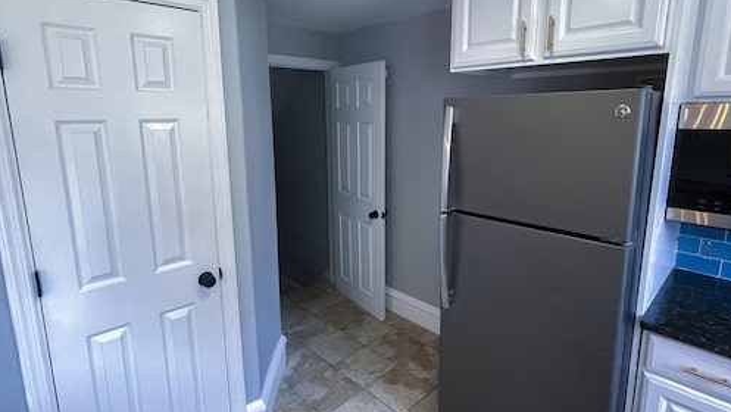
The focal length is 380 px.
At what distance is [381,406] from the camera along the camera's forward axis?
218 centimetres

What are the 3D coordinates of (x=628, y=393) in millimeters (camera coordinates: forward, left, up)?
(1378, -953, -673)

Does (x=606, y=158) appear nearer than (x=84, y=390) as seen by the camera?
Yes

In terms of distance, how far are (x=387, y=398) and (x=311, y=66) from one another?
2421 millimetres

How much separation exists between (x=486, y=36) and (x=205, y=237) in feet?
4.97

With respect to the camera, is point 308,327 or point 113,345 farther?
point 308,327

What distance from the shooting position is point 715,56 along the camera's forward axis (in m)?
1.18

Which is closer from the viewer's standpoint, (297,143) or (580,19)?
(580,19)

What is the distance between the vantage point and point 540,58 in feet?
4.87

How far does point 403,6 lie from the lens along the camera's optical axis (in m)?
2.28

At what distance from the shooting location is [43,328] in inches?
54.3

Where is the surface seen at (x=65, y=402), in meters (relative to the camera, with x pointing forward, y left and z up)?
(1.46, 1.11, -0.72)

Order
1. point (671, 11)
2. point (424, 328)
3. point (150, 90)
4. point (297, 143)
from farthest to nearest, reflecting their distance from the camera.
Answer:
point (297, 143), point (424, 328), point (150, 90), point (671, 11)

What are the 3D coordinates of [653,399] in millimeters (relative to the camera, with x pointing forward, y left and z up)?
(1314, -996, -663)

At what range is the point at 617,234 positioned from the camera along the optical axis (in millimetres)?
1201

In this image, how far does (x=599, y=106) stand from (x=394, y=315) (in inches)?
92.6

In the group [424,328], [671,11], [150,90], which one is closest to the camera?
[671,11]

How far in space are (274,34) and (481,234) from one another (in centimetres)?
212

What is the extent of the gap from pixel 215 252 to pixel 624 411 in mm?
1728

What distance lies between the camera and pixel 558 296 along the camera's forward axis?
1353 millimetres

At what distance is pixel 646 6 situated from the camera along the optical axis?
120 centimetres

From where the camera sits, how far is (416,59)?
2597 mm

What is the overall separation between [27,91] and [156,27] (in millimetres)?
473
